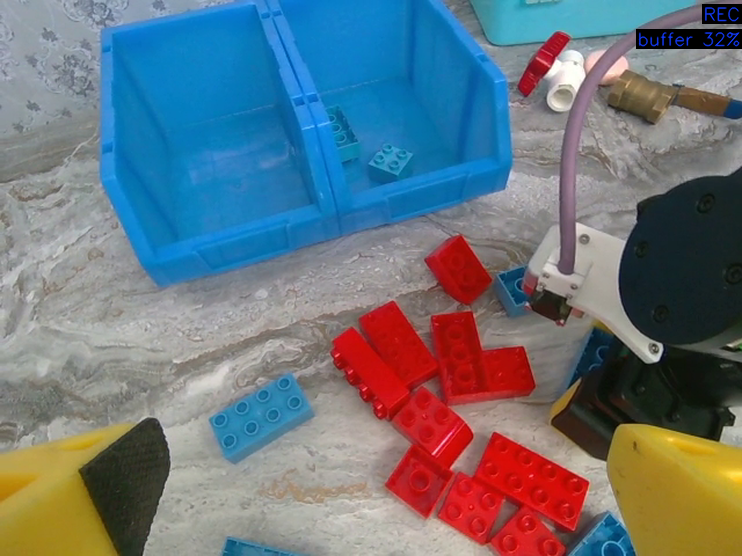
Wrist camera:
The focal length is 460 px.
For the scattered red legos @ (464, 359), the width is 32 millimeters.
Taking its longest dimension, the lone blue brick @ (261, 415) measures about 63 millimeters.
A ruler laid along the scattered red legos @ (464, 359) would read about 65 millimeters.
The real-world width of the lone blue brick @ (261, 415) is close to 35 millimeters.
